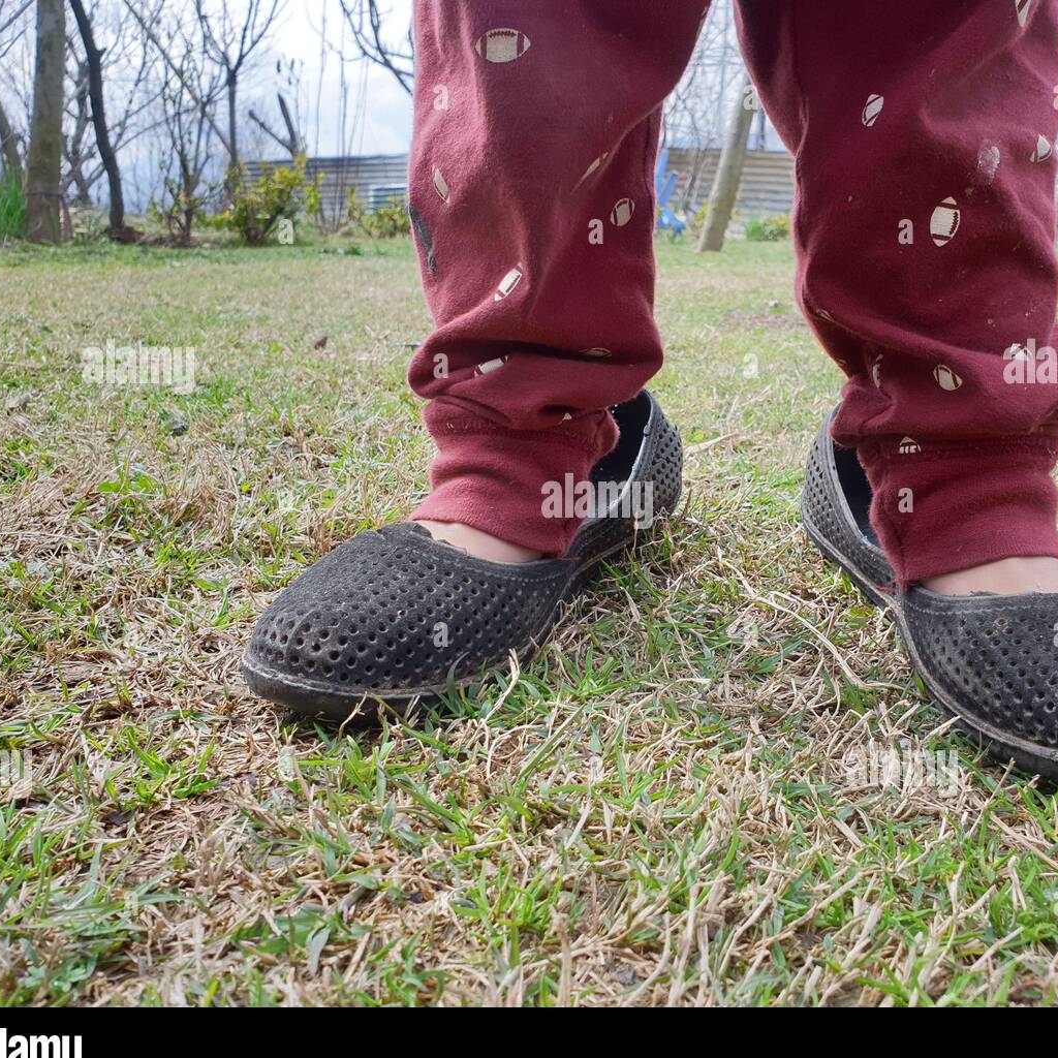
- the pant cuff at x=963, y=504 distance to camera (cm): 44.3
